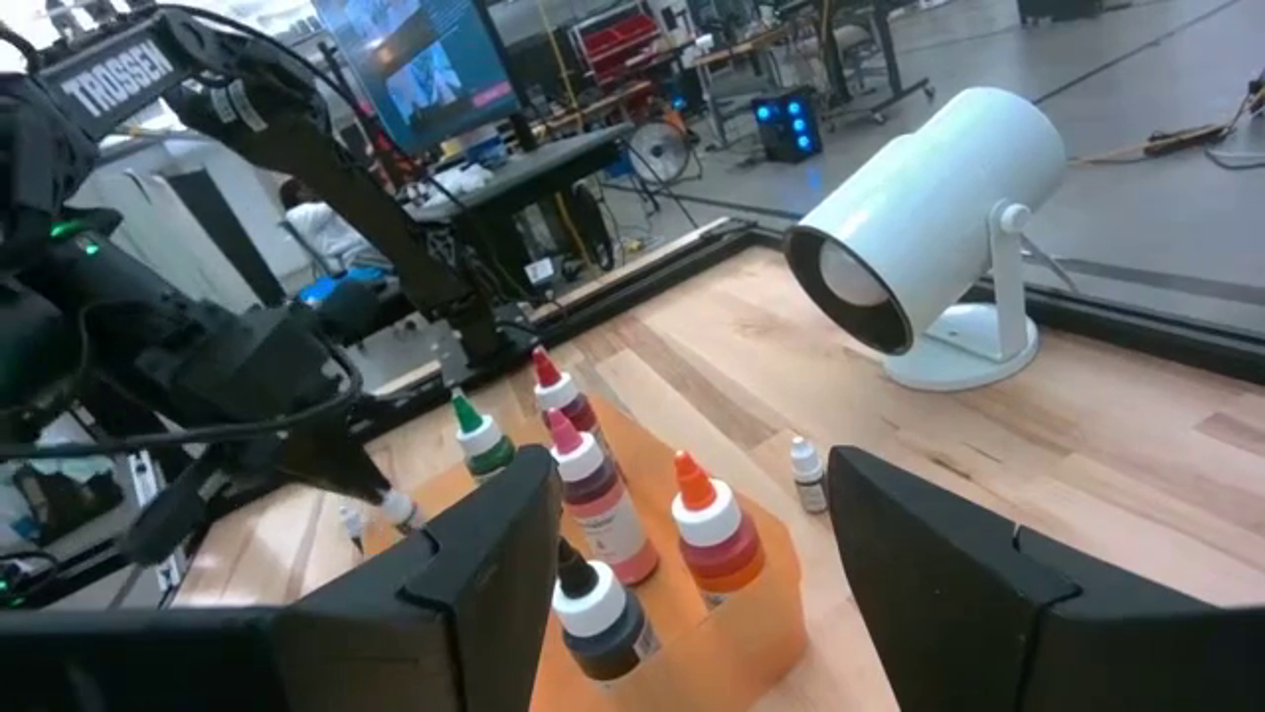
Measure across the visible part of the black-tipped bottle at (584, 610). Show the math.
Real span ≈ 2.7 cm
Edges: (563, 621), (624, 590)
Span in the image = √((624 - 563)² + (621 - 590)²) = 68 px
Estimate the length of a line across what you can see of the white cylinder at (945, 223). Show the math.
Real span ≈ 9.7 cm
Edges: (877, 153), (987, 267)
Span in the image = √((987 - 877)² + (267 - 153)²) = 158 px
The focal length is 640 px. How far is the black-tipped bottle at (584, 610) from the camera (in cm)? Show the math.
Depth = focal length · real span / span in the image = 640 · 2.7 / 68 = 25.4 cm
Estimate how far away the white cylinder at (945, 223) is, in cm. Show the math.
Depth = focal length · real span / span in the image = 640 · 9.7 / 158 = 39.3 cm
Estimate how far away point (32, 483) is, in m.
3.181
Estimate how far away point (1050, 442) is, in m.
0.362
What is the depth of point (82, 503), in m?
3.291
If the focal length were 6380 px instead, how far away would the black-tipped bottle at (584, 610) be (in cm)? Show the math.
Depth = focal length · real span / span in the image = 6380 · 2.7 / 68 = 253.3 cm
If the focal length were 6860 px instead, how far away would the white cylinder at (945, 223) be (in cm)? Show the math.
Depth = focal length · real span / span in the image = 6860 · 9.7 / 158 = 421.2 cm
